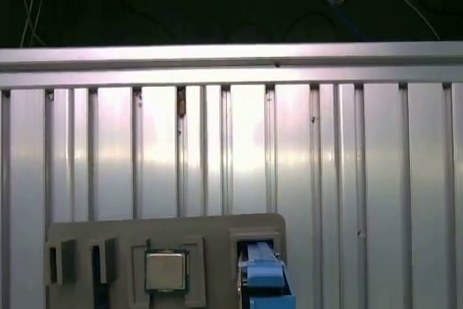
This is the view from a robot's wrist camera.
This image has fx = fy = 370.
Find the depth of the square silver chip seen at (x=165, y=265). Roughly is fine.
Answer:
12 in
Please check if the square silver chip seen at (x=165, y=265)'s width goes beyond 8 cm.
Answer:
no
